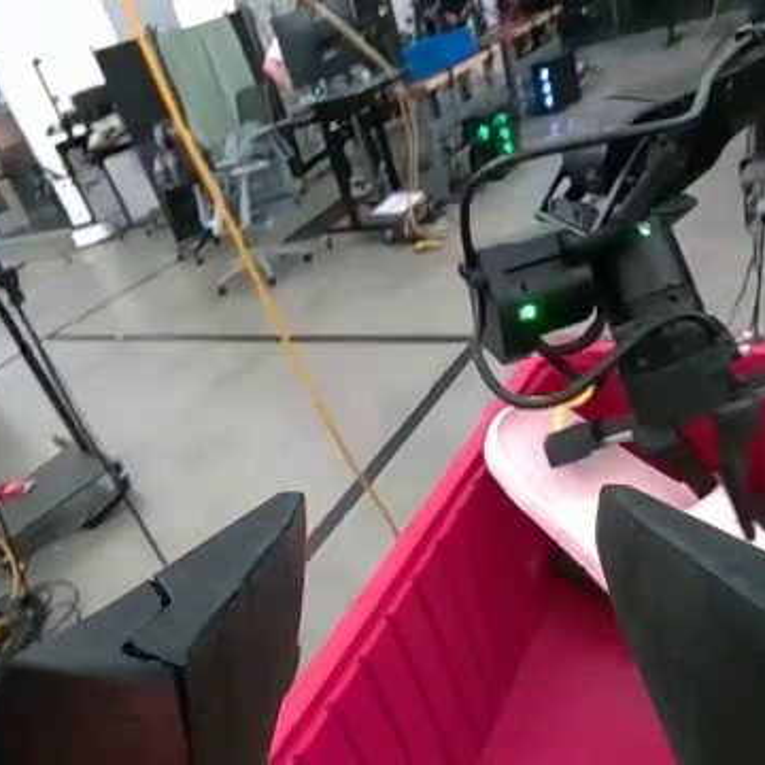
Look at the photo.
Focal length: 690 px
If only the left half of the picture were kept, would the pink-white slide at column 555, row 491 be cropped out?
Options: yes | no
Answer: yes
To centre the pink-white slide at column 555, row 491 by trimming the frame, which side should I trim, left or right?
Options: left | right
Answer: left
